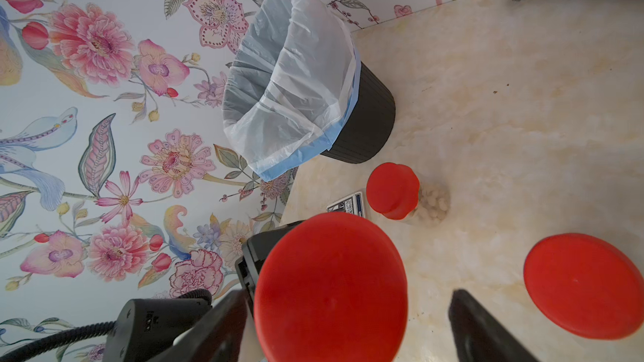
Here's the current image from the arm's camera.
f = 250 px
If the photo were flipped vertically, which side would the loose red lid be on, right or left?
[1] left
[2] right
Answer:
2
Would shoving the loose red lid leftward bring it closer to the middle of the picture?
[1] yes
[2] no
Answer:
1
